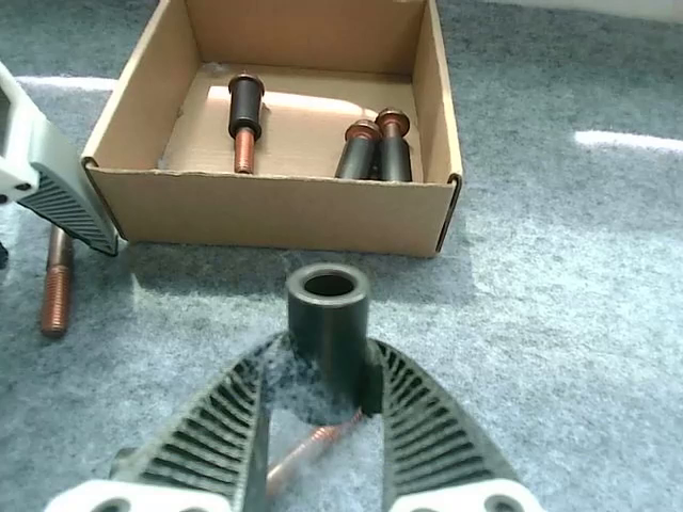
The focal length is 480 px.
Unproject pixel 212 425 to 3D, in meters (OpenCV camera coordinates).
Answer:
(-0.026, 0.031, 0.089)

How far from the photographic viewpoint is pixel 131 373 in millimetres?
191

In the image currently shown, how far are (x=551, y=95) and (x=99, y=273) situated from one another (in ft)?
0.939

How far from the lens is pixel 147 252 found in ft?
0.739

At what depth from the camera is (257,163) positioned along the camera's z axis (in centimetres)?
26.2

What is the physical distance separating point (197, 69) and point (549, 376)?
10.48 inches

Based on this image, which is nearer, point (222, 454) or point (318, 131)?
point (222, 454)

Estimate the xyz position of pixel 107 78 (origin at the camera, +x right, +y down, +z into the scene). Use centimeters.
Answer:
(-15.4, -11.2, 30.2)

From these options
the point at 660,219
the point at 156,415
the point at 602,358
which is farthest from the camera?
the point at 660,219

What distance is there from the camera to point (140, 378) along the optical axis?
190 millimetres

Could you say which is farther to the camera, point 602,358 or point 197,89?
point 197,89

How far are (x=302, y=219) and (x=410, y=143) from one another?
0.334 ft

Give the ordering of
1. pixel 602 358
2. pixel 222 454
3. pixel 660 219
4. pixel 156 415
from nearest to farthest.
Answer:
pixel 222 454 → pixel 156 415 → pixel 602 358 → pixel 660 219

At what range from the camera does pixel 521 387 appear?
0.643 feet

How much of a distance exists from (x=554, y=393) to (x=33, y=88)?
1.092 feet

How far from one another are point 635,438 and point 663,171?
167 millimetres

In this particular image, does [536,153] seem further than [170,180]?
Yes

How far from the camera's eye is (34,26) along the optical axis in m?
0.335

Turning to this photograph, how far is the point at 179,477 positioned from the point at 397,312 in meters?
0.145

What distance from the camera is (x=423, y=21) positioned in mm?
288

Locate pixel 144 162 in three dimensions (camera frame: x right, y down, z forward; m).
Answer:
(-0.103, -0.046, 0.238)

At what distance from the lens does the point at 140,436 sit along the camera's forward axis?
177 millimetres

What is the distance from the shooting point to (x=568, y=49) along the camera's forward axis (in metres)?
0.352
